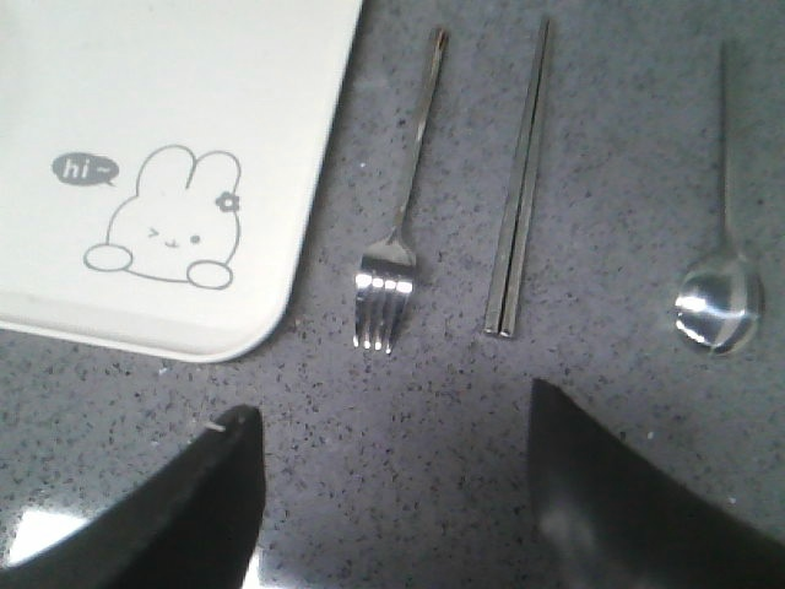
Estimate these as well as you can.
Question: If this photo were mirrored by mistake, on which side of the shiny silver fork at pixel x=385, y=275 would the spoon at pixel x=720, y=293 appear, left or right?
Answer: left

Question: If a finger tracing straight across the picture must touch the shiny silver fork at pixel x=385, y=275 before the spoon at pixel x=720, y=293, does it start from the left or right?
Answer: left

